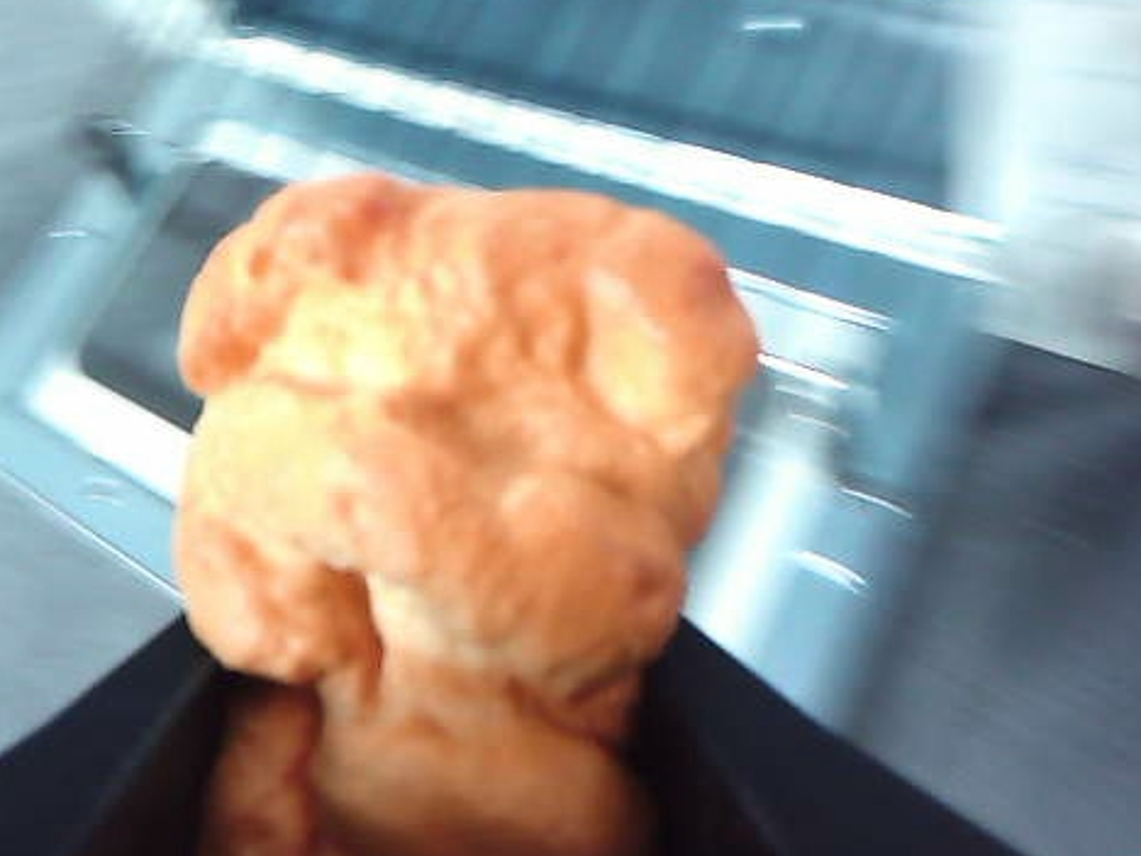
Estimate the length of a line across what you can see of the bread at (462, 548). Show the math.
Physical span ≈ 4.2 cm
Edge pixels: (176, 545), (688, 552)
Apparent span = √((688 - 176)² + (552 - 545)²) = 512 px
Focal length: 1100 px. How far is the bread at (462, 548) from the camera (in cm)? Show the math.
Distance from the camera = focal length × physical span / apparent span = 1100 × 4.2 / 512 = 9.0 cm
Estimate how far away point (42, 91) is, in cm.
50.4
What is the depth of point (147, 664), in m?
0.097
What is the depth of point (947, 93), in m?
0.325
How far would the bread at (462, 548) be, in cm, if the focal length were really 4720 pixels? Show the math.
Distance from the camera = focal length × physical span / apparent span = 4720 × 4.2 / 512 = 38.7 cm
